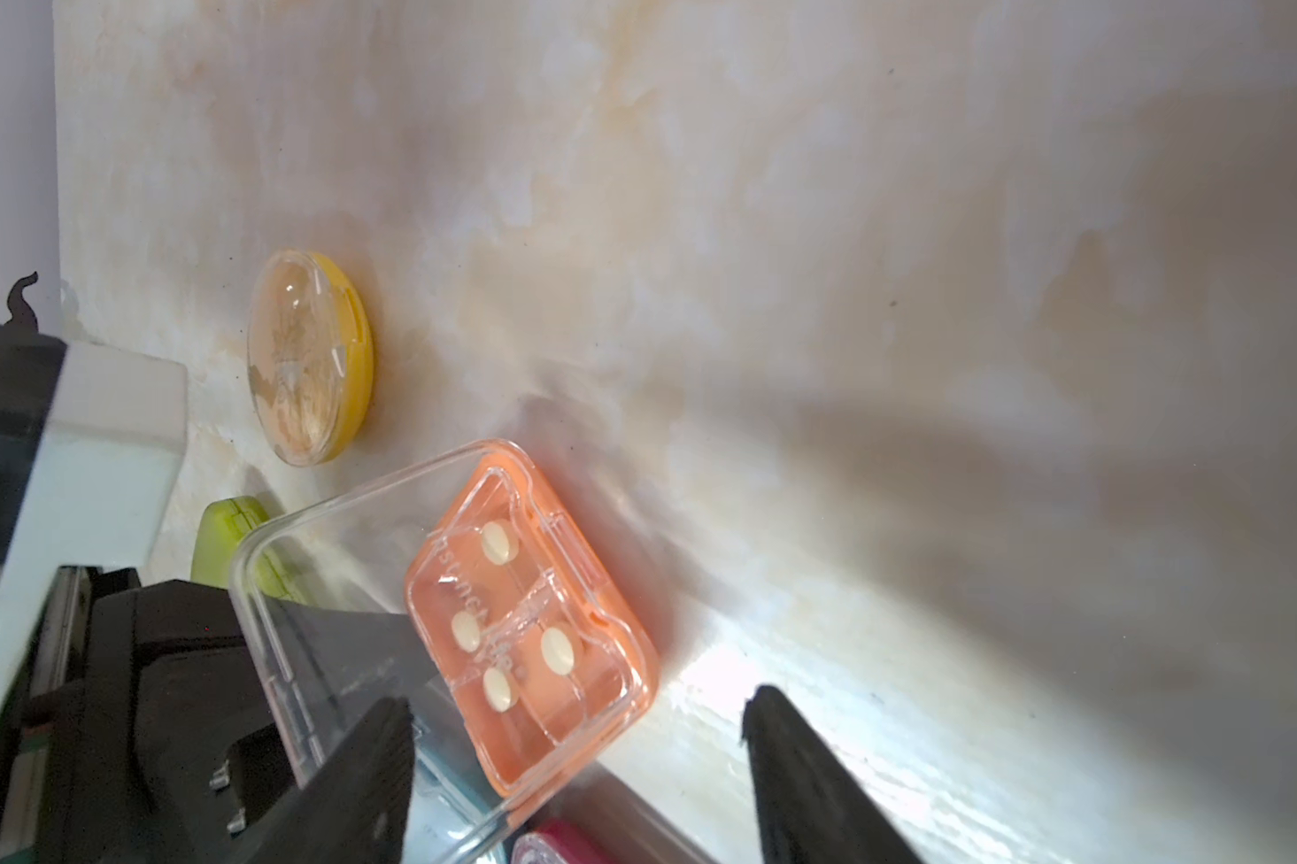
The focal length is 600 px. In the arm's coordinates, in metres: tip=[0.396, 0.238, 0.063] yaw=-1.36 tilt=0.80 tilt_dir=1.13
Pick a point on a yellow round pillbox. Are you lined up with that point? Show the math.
Yellow round pillbox: pixel (312, 358)
Going straight down, the gripper lands at: (729, 634)
Offset right in the picture: about -0.156 m
Offset up in the picture: about 0.061 m
Picture right, in the arm's axes = (cos(yaw), sin(yaw)) = (cos(-1.36), sin(-1.36)) = (0.209, -0.978)
Picture up, in the arm's axes = (-sin(yaw), cos(yaw)) = (0.978, 0.209)
Move = offset right * picture right + offset up * picture up = -0.156 * (0.209, -0.978) + 0.061 * (0.978, 0.209) = (0.027, 0.165) m
Goal = tip + move = (0.396, 0.238) + (0.027, 0.165) = (0.423, 0.403) m
Length of the move = sqrt(0.027^2 + 0.165^2) = 0.167 m
Lined up (within 0.02 m)? 0.167 >= 0.02, so no
